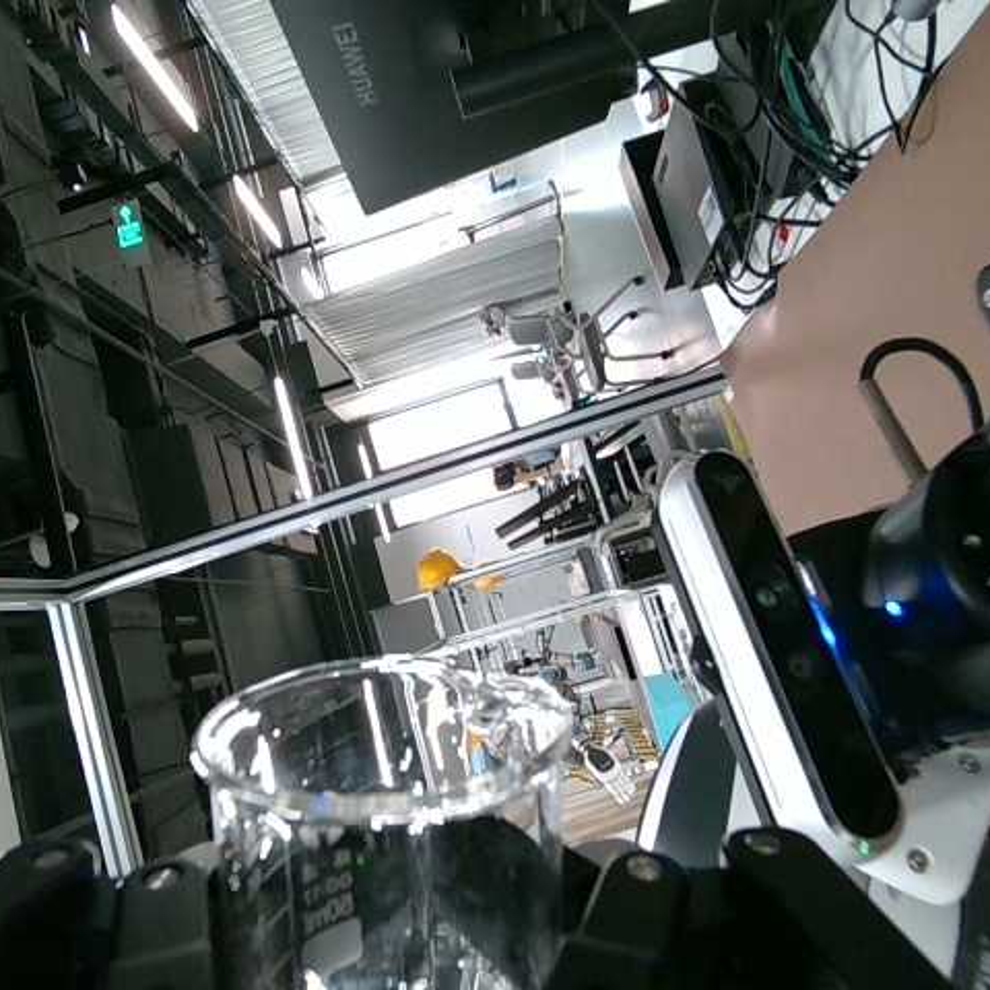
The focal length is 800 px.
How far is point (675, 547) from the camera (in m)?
0.217
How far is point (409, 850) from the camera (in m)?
0.092
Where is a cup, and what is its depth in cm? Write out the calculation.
Position in the image: (452, 892)
Edge pixels: (215, 823), (559, 823)
Size in pixels = 559 - 215 = 344 px
Real size: about 4.4 cm
Distance = focal length * real size / size in pixels = 800 * 4.4 / 344 = 10.2 cm
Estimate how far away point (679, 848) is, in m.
0.249
